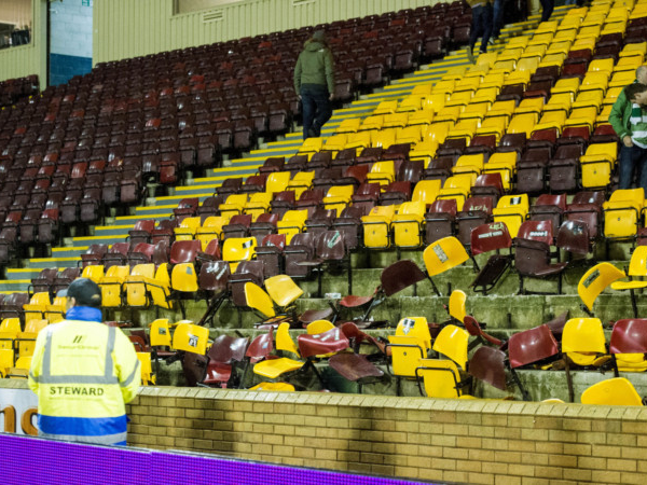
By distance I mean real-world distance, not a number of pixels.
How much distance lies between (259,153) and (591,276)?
8.14 m

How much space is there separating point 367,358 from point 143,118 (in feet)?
34.9

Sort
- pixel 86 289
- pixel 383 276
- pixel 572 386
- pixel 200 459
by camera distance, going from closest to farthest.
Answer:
1. pixel 200 459
2. pixel 86 289
3. pixel 572 386
4. pixel 383 276

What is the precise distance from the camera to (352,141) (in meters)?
11.8

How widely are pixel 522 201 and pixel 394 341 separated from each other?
9.50ft

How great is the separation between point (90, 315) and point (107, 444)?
655 mm

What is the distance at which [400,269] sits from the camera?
7.76 m

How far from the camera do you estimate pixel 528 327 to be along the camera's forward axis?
712 cm

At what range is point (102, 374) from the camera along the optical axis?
384 cm

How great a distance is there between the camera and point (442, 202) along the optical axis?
29.3 ft

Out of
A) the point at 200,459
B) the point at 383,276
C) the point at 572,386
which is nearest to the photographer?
the point at 200,459

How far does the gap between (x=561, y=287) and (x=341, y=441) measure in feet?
11.8

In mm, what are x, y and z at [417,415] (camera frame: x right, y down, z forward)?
(500, 917, 4495)

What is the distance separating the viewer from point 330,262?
881 cm

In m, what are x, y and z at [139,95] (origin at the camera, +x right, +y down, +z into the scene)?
(-3.79, -3.04, 17.68)

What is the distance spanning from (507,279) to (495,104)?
3974mm

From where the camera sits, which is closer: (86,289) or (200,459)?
(200,459)

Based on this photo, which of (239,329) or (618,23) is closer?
(239,329)

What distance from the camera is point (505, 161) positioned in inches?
377

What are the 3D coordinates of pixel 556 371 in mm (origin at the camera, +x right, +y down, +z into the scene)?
(1670, 922, 6040)

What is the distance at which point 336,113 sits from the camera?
14.2m

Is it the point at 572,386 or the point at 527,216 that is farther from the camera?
the point at 527,216

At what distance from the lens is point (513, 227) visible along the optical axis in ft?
27.2
